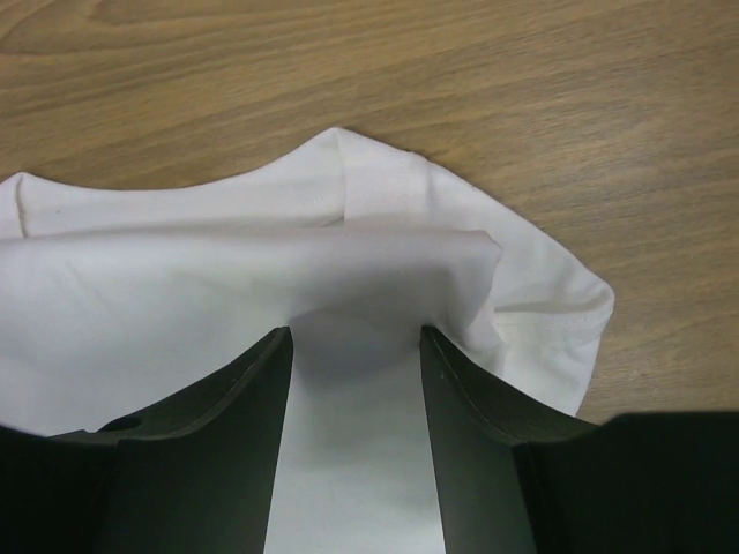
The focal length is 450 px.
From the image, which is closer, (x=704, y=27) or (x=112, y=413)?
(x=704, y=27)

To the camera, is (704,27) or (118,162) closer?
(704,27)

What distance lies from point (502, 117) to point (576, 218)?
4.2cm

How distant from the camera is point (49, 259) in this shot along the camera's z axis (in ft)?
0.553

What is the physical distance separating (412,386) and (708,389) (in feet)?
0.341

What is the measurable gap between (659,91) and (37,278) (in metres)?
0.227

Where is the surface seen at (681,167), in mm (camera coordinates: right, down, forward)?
(100, -36, 144)

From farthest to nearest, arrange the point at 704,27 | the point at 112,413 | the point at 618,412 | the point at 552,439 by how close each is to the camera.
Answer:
1. the point at 112,413
2. the point at 618,412
3. the point at 704,27
4. the point at 552,439

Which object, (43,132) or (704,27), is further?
(43,132)

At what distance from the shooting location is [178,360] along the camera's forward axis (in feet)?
0.573

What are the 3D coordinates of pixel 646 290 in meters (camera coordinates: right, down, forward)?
(0.094, 0.004, 0.154)

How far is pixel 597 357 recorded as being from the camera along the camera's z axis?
0.161 m

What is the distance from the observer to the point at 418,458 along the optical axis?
169 millimetres

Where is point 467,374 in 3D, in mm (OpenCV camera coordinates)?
(21, 21, 101)

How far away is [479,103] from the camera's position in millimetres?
150

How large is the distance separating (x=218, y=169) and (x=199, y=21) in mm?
51

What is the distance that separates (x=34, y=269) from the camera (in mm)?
170

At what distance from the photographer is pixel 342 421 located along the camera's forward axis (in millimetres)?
169

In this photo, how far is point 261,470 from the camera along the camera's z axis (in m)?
0.107

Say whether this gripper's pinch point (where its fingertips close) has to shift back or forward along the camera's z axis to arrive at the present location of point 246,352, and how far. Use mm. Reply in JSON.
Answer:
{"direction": "back", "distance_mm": 29}

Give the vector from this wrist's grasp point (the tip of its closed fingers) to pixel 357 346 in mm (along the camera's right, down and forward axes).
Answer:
(1, 4, 13)

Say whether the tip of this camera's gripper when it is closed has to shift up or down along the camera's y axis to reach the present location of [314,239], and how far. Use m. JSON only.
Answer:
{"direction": "up", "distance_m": 0.033}

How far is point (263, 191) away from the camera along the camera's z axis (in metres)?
0.167

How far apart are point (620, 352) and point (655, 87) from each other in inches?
3.48

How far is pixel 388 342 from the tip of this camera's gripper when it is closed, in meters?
0.017

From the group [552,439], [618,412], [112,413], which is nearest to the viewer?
[552,439]

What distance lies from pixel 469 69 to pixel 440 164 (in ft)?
0.104
